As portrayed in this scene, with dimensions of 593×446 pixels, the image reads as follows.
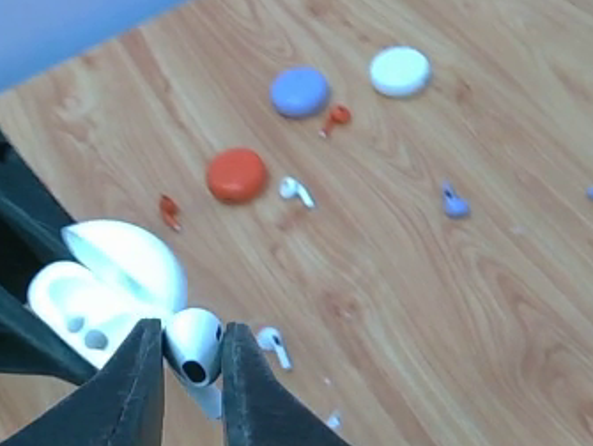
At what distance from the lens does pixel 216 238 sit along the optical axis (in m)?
0.540

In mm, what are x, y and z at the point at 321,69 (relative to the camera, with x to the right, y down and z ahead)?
(21, -139, 639)

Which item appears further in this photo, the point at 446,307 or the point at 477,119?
the point at 477,119

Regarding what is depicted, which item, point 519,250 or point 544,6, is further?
point 544,6

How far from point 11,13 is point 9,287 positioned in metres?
0.506

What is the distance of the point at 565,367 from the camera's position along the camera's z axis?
17.37 inches

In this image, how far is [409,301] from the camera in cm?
48.4

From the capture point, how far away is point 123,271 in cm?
19.9

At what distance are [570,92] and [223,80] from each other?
298 mm

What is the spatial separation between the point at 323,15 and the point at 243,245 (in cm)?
27.6

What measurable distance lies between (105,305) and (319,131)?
40.9cm

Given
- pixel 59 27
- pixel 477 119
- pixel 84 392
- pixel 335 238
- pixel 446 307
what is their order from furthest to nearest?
1. pixel 59 27
2. pixel 477 119
3. pixel 335 238
4. pixel 446 307
5. pixel 84 392

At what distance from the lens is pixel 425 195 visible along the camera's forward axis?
1.760 ft

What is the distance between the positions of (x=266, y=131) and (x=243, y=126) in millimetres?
23

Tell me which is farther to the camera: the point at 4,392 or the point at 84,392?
the point at 4,392

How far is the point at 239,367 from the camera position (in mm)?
114

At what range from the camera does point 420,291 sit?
19.22 inches

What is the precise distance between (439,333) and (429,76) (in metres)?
0.247

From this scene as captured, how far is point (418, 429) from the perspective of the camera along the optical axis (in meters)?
0.430

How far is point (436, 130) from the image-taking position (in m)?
0.575

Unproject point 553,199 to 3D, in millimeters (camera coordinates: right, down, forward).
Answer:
(184, -17, 519)

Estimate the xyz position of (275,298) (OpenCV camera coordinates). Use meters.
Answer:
(-0.016, 0.055, 0.500)

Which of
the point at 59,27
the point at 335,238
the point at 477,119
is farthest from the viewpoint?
the point at 59,27
